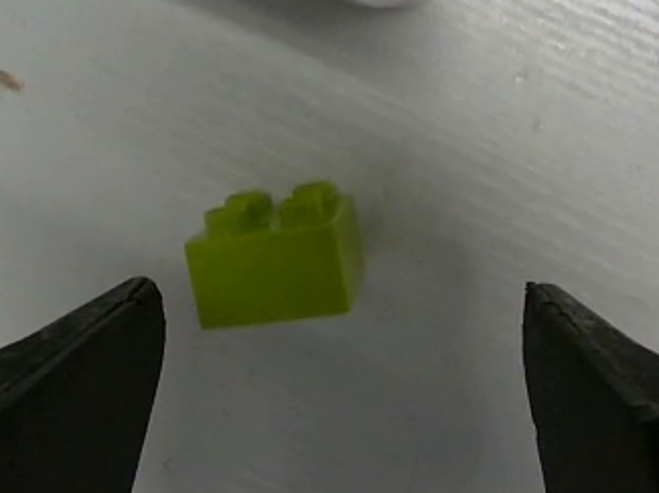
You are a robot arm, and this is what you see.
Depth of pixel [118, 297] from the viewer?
Approximately 13.5 cm.
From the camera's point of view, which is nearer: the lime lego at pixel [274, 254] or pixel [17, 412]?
Pixel [17, 412].
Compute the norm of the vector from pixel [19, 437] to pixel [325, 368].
Approximately 11.5 cm.
